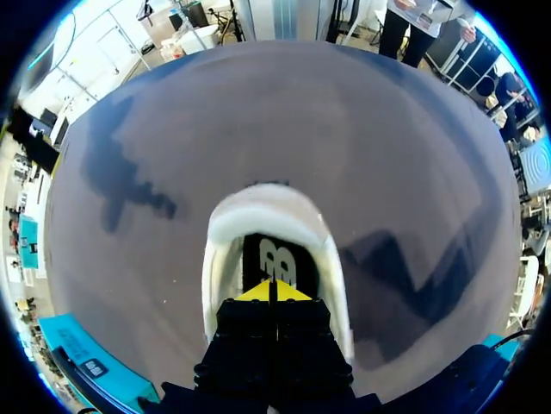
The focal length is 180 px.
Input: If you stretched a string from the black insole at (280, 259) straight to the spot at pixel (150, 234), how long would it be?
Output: About 17.6 centimetres.
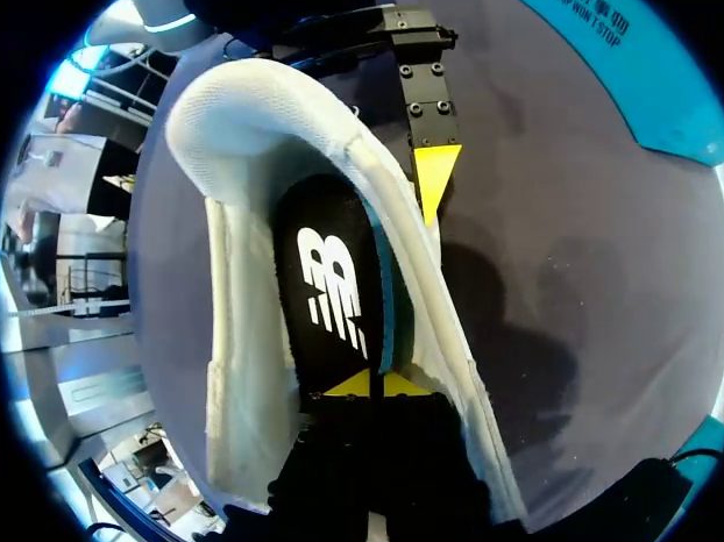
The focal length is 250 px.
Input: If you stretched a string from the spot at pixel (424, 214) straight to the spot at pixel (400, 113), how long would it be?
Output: About 9.3 centimetres.
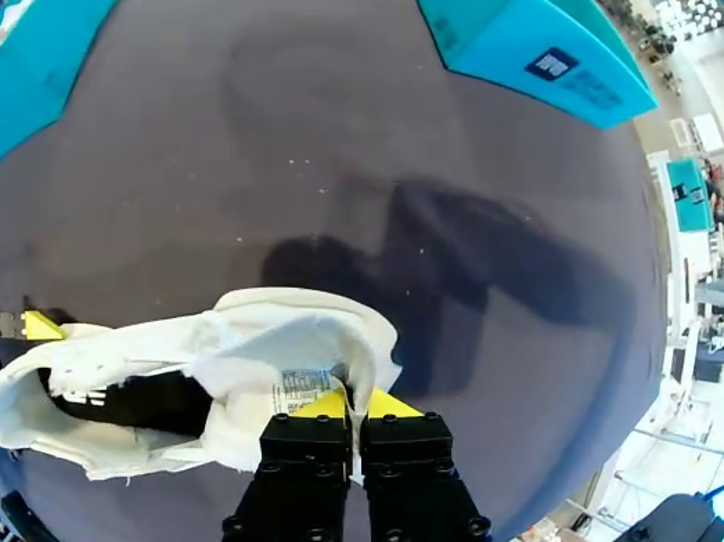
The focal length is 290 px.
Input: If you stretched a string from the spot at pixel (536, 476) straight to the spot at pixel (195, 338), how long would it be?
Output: About 42.0 centimetres.
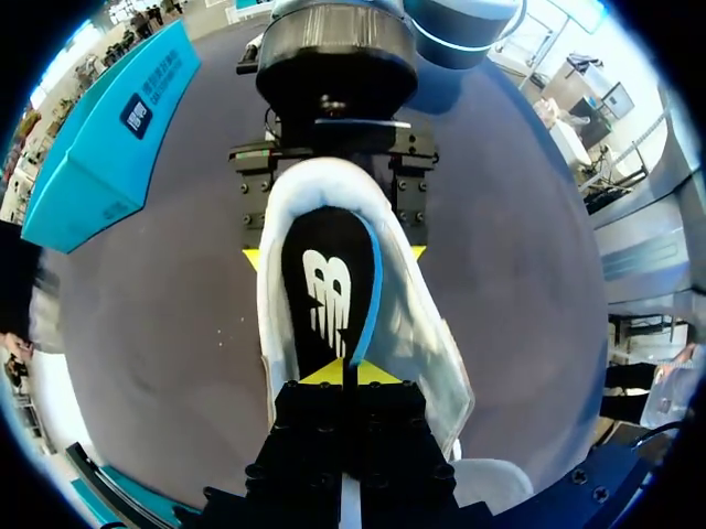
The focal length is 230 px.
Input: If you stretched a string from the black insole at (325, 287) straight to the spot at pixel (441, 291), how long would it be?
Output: About 12.4 centimetres.
